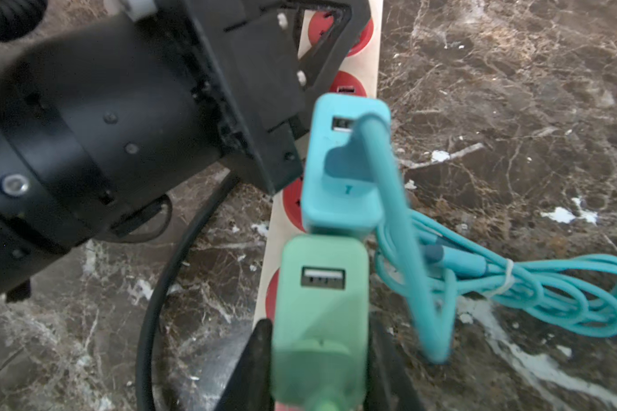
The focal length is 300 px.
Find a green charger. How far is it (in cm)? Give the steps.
Location: (320, 292)
Opposite edges: (272, 332), (368, 336)
Span in the image = sqrt((368 - 272)^2 + (336 - 332)^2) = 96 px
Real span ≈ 2.5 cm
Distance from the camera = focal length * real span / span in the image = 300 * 2.5 / 96 = 7.8 cm
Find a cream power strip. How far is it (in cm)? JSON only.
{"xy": [370, 18], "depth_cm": 15.3}
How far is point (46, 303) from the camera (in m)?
0.177
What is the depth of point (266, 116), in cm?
8.4
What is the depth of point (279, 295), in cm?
8.1
